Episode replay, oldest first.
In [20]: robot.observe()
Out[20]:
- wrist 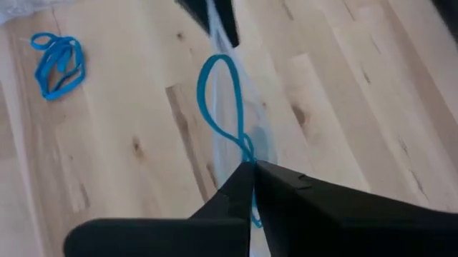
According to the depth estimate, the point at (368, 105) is 273 mm from the camera.
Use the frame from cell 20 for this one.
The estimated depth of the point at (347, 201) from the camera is 55 mm.
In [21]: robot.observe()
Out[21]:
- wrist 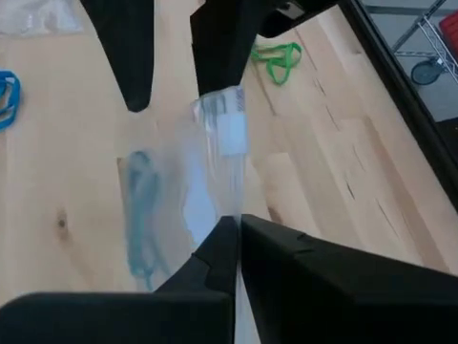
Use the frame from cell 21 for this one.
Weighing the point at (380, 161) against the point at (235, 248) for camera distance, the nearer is the point at (235, 248).
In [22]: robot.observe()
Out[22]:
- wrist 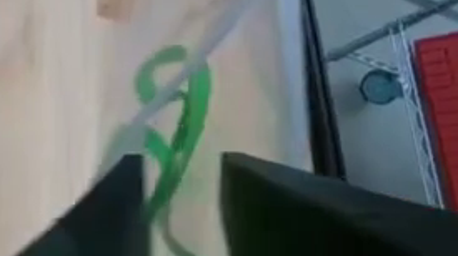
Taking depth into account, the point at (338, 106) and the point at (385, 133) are 227 mm apart.
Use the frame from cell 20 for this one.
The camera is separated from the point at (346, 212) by 49 mm.
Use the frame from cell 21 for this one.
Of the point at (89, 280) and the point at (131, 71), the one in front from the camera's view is the point at (131, 71).
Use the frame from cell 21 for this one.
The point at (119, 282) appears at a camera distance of 235 mm.
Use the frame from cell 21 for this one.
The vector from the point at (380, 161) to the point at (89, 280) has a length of 329 mm.
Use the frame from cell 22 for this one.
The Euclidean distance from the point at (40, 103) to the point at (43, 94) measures 8 mm.
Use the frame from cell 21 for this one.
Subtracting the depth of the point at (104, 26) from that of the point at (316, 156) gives 231 mm.
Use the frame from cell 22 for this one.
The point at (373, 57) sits 1589 mm from the camera.
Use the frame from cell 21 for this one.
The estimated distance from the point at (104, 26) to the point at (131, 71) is 23 mm.
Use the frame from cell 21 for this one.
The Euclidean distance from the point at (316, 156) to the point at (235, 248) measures 287 mm.
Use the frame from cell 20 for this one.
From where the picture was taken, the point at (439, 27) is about 293 mm away.
